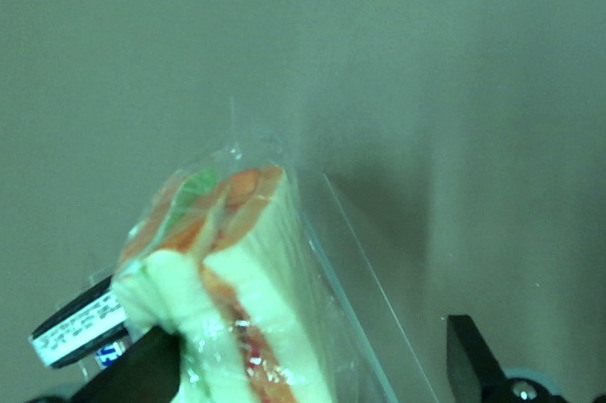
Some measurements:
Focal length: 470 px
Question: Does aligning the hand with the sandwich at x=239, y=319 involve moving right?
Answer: No.

